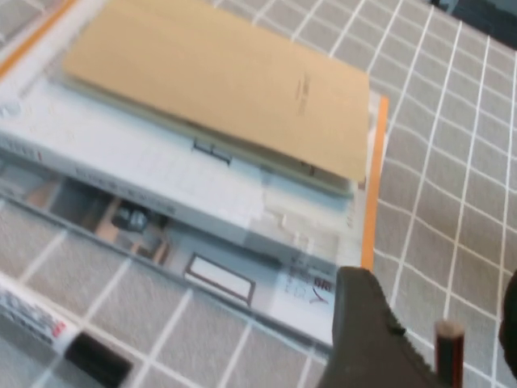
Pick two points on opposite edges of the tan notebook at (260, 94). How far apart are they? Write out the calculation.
Physical span ~ 20.8 cm
Edges: (90, 25), (366, 137)
Apparent span = sqrt((366 - 90)**2 + (137 - 25)**2) = 298 px
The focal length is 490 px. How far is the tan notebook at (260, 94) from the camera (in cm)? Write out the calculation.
Depth = focal length * physical span / apparent span = 490 * 20.8 / 298 = 34.2 cm
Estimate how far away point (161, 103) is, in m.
0.31
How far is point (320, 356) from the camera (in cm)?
28.1
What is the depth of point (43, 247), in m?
0.27
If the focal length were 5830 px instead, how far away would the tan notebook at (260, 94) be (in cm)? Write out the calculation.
Depth = focal length * physical span / apparent span = 5830 * 20.8 / 298 = 406.9 cm
